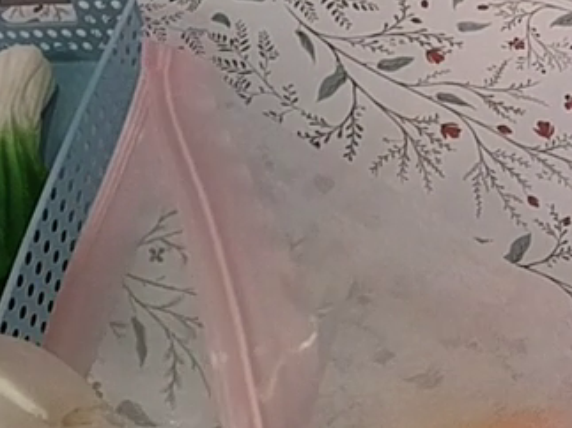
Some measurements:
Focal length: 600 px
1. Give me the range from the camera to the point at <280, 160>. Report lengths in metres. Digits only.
0.435
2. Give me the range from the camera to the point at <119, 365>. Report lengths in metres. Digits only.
0.373
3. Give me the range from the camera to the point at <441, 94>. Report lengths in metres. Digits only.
0.450
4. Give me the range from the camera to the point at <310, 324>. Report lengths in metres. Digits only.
0.376
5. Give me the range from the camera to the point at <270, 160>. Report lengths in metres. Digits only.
0.436
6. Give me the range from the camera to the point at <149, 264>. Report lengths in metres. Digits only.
0.406
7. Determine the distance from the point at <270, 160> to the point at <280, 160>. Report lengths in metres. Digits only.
0.008
